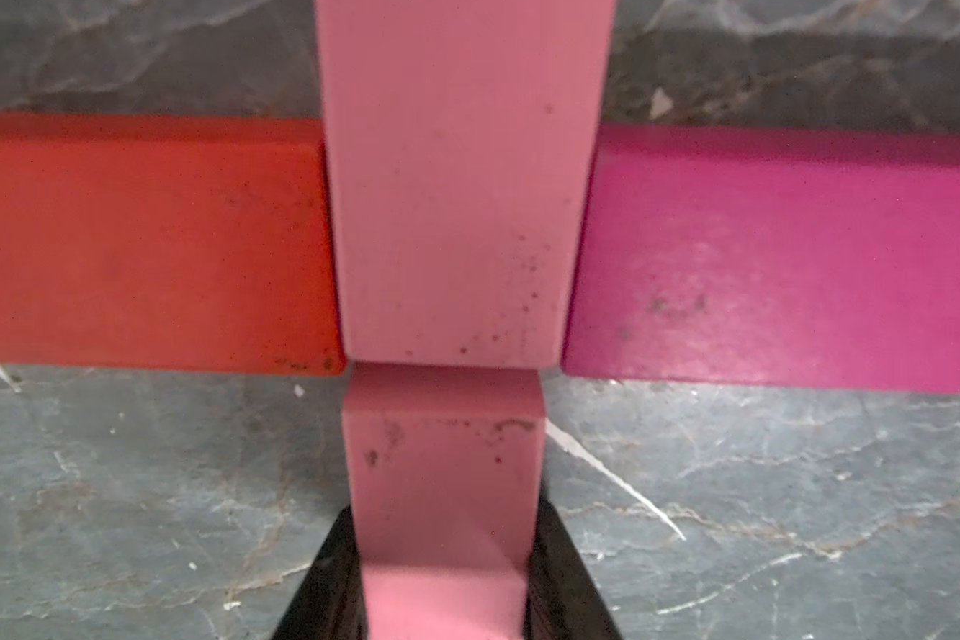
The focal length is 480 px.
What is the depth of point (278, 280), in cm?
5.8
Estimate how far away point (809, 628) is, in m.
0.107
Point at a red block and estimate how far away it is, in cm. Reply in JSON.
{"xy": [86, 249], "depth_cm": 5.7}
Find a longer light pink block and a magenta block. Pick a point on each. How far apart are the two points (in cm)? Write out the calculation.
Longer light pink block: pixel (468, 99), depth ≈ 4.9 cm
Magenta block: pixel (834, 271), depth ≈ 5.5 cm
Offset in the image plane ≈ 4.5 cm
Depth offset = 5.5 − 4.9 = 0.6 cm
Distance = √(offset in the image plane² + depth offset²) = √(4.5² + 0.6²) = 4.5 cm
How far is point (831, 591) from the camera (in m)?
0.102
